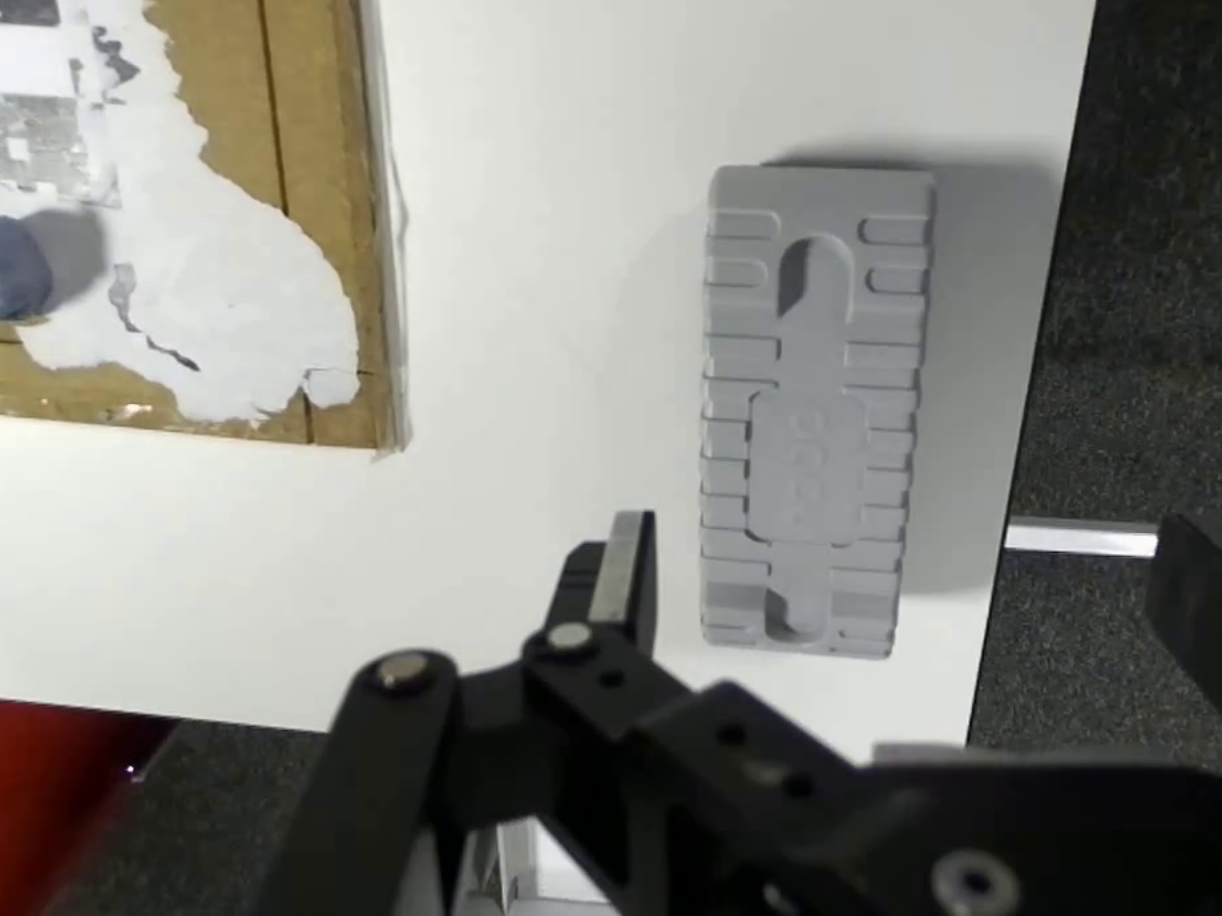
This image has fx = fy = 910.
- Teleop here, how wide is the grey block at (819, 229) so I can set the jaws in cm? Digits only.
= 5.0
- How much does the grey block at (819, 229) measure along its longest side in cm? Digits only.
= 12.6
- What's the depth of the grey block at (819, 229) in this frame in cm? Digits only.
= 21.2
